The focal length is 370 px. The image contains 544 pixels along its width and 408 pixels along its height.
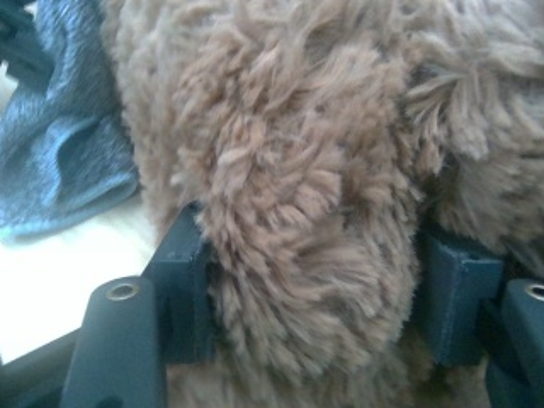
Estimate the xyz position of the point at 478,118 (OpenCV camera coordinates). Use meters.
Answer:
(0.037, -0.016, 0.066)

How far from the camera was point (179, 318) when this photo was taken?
0.238 ft

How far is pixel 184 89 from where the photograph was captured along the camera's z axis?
0.079 meters

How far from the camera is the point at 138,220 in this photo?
18.6cm

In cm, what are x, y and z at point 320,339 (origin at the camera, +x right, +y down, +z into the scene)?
(1.0, 2.7, 7.4)

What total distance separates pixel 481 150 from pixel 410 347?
0.046m

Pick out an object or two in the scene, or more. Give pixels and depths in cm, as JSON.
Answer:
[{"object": "grey garment", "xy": [51, 160], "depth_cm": 19.7}, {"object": "bear", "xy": [306, 230], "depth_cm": 7.1}]

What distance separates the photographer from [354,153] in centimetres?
7.0

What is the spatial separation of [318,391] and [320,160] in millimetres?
51

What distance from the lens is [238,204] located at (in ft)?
0.244

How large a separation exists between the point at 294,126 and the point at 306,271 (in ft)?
0.093

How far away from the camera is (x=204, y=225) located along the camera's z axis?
7.7cm

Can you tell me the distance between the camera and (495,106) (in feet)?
0.214

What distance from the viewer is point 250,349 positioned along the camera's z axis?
0.255 ft
